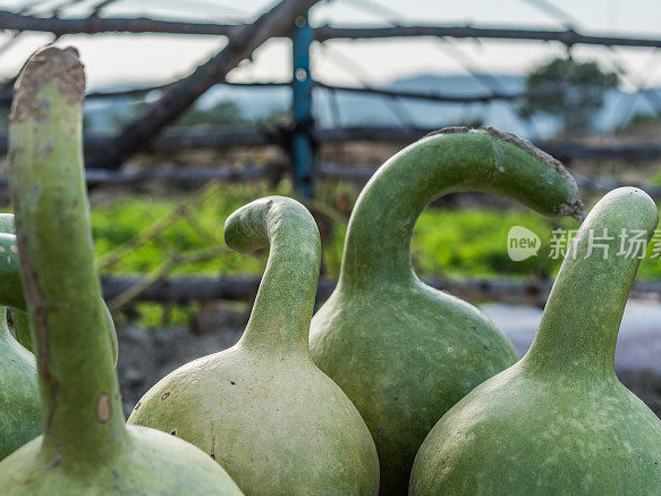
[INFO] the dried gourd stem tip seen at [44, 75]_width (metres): 0.033
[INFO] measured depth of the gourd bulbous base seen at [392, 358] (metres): 1.019
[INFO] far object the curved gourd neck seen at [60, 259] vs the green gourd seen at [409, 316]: green gourd
